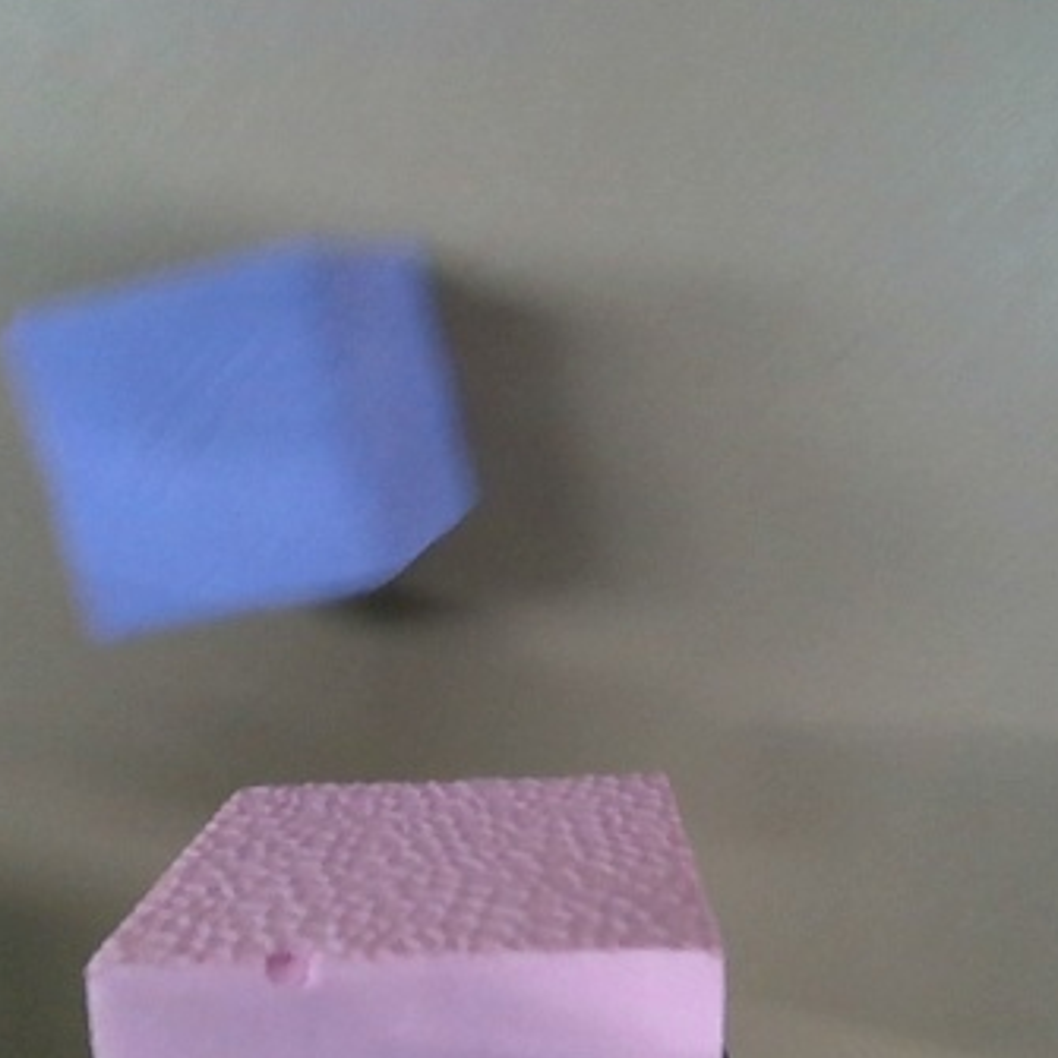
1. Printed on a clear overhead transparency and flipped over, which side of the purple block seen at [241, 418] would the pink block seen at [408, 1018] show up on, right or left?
Left
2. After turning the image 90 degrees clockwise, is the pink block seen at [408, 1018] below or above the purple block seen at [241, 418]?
Below
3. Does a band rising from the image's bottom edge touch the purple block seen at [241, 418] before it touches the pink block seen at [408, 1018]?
No
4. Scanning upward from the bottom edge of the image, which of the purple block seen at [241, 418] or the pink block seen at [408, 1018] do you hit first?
The pink block
